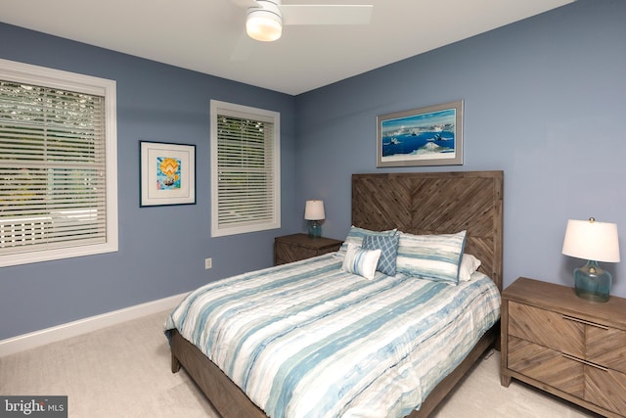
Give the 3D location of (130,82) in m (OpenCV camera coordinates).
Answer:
(-1.85, -1.28, 3.19)

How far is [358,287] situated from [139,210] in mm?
2433

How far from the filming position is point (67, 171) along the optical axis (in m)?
2.92

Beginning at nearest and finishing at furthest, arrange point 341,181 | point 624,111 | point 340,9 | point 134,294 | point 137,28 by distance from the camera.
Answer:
point 340,9
point 624,111
point 137,28
point 134,294
point 341,181

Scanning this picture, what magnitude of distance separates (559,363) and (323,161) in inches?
125

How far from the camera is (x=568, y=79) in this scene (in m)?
2.35

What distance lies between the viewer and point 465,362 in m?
2.17

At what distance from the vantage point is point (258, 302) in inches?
81.1

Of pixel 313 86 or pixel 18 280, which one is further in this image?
pixel 313 86

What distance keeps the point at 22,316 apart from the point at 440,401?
3414mm

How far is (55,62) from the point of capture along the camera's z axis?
2.78m

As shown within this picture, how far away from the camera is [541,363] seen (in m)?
2.07

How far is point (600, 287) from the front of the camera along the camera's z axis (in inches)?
80.4

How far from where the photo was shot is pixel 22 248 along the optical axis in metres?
2.72

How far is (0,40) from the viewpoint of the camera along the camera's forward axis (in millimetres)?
2545

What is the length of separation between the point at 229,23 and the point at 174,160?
1.62 meters

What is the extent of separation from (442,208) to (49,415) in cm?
331

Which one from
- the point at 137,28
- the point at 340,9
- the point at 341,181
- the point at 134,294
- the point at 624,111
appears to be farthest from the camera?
the point at 341,181

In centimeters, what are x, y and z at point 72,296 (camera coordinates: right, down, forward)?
(-225, 82, 295)

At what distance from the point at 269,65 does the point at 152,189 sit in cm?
185

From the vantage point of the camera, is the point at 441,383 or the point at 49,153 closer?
the point at 441,383

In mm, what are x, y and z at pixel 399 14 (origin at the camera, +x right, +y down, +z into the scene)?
(663, -1490, 2406)
